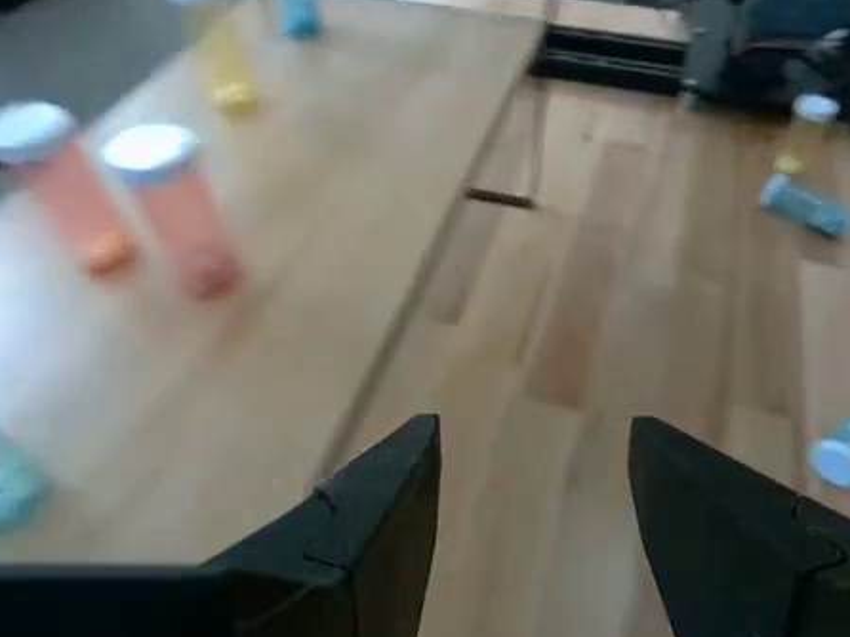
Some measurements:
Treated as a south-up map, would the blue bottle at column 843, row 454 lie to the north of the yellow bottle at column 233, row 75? Yes.
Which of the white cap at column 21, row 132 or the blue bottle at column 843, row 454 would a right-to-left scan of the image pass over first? The blue bottle.
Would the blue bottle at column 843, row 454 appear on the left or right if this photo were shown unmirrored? Right.
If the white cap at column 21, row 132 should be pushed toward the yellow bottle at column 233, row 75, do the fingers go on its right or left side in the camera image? Left.
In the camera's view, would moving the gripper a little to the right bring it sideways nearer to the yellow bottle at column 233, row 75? No.
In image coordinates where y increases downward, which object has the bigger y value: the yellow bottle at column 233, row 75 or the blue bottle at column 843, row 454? The blue bottle.
